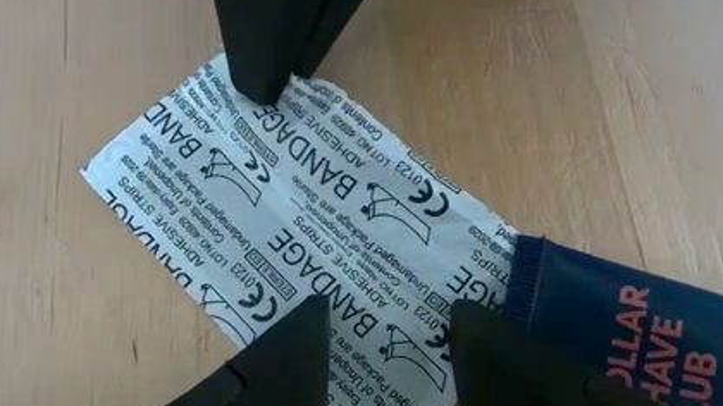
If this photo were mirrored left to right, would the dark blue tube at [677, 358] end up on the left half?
yes
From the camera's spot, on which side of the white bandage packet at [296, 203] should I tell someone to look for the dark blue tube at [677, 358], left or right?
right
